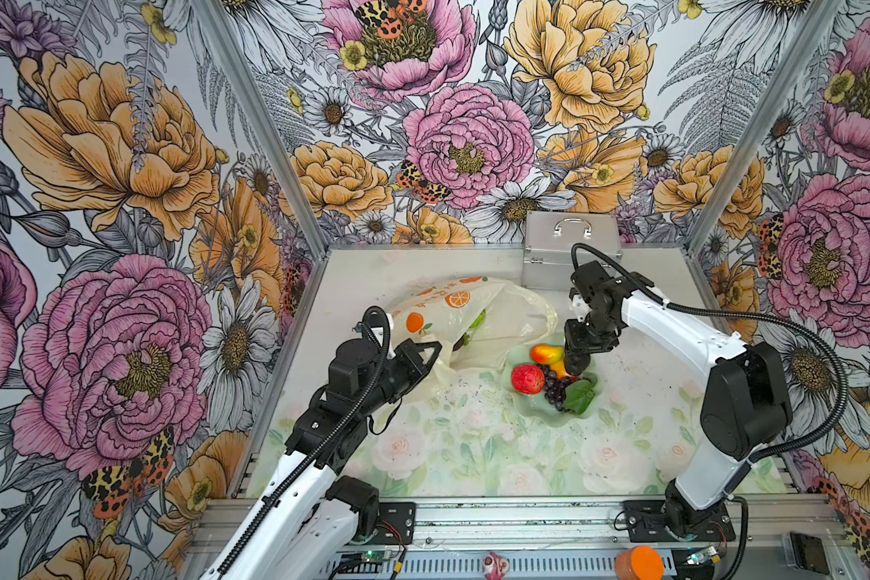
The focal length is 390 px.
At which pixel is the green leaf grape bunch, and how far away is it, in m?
(573, 395), 0.839 m
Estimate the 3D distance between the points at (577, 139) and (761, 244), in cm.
53.1
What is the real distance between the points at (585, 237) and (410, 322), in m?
0.529
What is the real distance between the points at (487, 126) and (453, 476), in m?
0.820
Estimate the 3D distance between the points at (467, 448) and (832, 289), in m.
0.809
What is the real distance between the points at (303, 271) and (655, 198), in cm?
107.8
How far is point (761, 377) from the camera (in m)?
0.516
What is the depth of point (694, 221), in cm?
122.9
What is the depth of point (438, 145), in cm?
102.2
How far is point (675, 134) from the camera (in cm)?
100.9
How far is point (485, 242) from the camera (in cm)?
129.3
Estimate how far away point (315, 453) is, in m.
0.481
